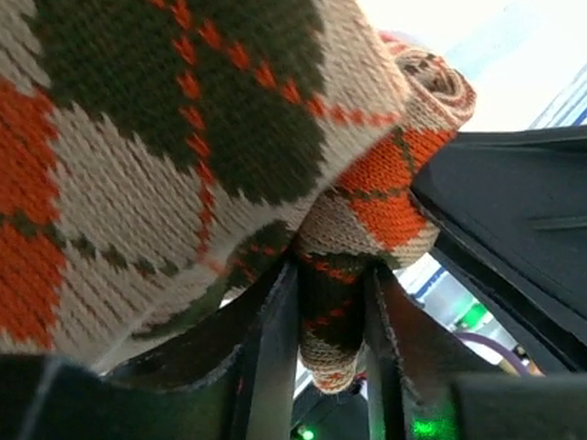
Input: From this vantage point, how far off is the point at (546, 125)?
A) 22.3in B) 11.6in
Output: B) 11.6in
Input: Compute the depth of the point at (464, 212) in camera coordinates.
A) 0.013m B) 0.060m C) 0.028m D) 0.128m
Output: D) 0.128m
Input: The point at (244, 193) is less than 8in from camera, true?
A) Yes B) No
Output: A) Yes
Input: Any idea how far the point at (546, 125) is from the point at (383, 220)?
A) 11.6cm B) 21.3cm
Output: B) 21.3cm
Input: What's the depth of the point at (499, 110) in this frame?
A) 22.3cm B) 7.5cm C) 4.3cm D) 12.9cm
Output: A) 22.3cm
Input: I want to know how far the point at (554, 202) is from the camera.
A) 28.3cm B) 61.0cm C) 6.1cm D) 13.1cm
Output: D) 13.1cm
